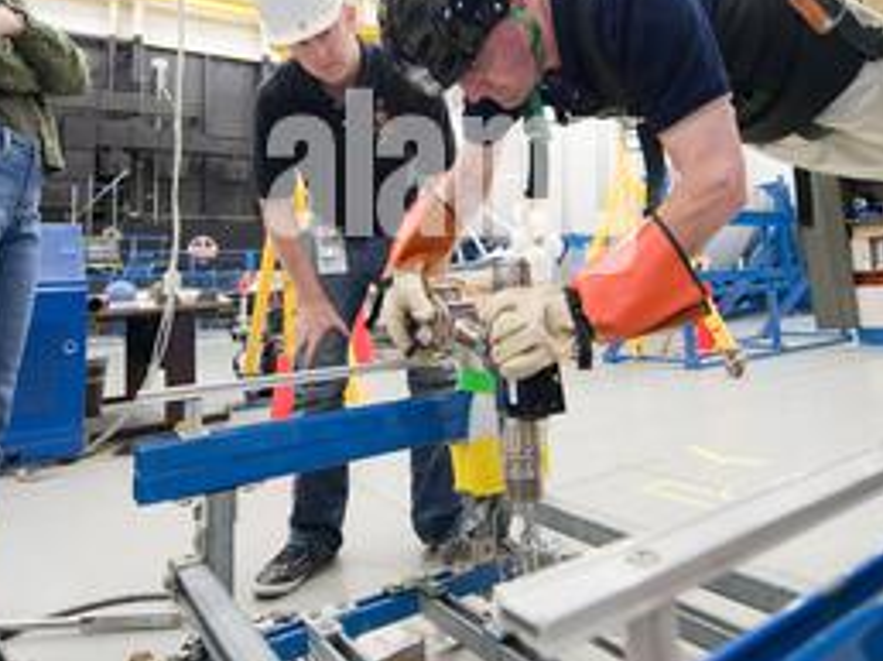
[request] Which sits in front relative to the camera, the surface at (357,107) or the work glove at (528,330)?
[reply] The work glove at (528,330).
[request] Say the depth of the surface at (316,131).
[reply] About 2.01m.
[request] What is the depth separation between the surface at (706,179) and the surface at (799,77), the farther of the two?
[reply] About 0.34m.
